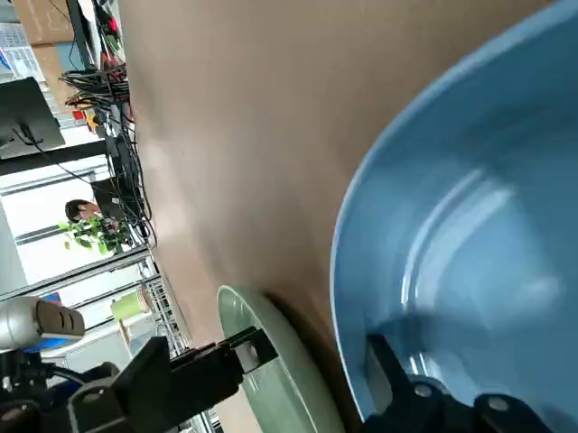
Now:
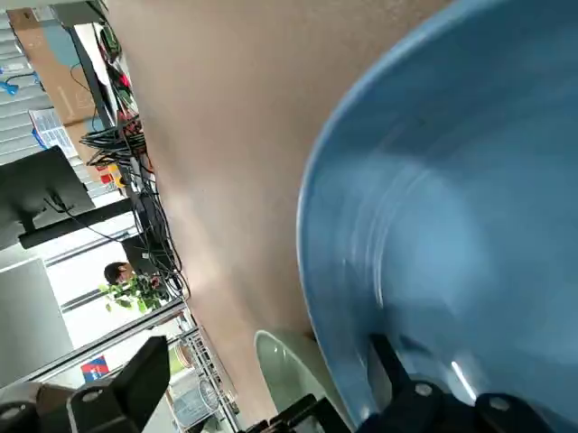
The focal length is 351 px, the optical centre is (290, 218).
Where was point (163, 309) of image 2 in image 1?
[125, 254]
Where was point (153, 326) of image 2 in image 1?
[113, 269]
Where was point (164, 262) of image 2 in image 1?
[134, 209]
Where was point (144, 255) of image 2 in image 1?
[113, 200]
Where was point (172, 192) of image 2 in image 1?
[152, 144]
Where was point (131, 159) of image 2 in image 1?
[112, 105]
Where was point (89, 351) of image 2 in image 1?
[46, 287]
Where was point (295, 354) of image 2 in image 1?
[252, 308]
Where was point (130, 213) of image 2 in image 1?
[103, 156]
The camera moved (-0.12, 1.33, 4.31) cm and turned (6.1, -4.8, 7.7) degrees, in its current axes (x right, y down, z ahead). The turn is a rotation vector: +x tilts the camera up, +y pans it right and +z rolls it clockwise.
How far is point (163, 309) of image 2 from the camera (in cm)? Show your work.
Match in image 1: (125, 254)
Lens distortion: small
Corrected for the turn = (125, 254) rotated by (-6.1, 4.8, -7.7) degrees = (165, 310)
Disparity in x = 165 - 163 = 2 px, too small to triangulate
Depth ≈ 130.3 cm
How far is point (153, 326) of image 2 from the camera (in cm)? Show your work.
Match in image 1: (113, 269)
Lens distortion: small
Corrected for the turn = (113, 269) rotated by (-6.1, 4.8, -7.7) degrees = (155, 326)
Disparity in x = 155 - 153 = 2 px, too small to triangulate
Depth ≈ 130.3 cm
